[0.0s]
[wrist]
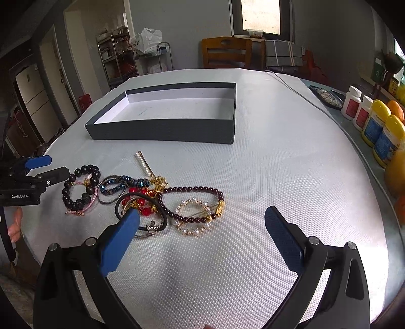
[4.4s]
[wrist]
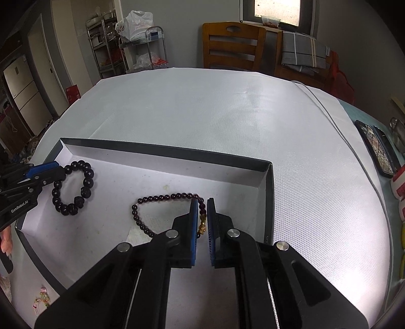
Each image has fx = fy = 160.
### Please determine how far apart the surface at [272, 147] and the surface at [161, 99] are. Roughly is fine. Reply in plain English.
roughly 0.22 m

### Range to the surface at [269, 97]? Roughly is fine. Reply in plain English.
0.27 m.

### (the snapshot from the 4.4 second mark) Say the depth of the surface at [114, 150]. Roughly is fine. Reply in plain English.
Approximately 0.16 m.

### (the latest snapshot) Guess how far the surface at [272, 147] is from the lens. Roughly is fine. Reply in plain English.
Around 0.19 m.

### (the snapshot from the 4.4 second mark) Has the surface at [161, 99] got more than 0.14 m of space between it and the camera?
Yes

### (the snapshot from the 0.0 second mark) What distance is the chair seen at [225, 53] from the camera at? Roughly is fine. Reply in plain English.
Depth: 1.00 m.

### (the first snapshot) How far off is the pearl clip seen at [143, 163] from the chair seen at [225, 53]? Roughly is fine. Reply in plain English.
Roughly 1.23 m in a straight line.

